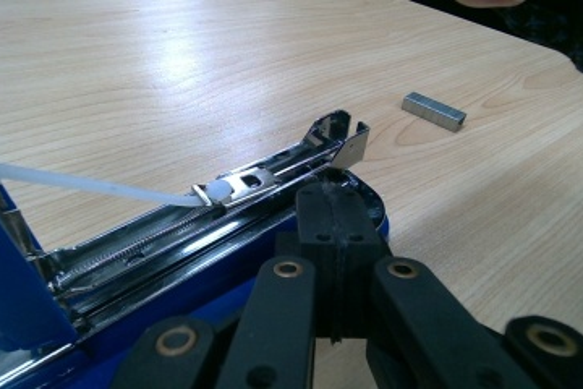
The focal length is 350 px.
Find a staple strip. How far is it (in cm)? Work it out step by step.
Location: (420, 106)
Edges: (404, 99), (462, 123)
Apparent size = sqrt((462 - 404)^2 + (123 - 99)^2) = 63 px
Real size: about 3.7 cm
Distance = focal length * real size / apparent size = 350 * 3.7 / 63 = 20.6 cm
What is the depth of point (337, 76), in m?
0.247
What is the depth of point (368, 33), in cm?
32.6
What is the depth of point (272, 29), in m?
0.313
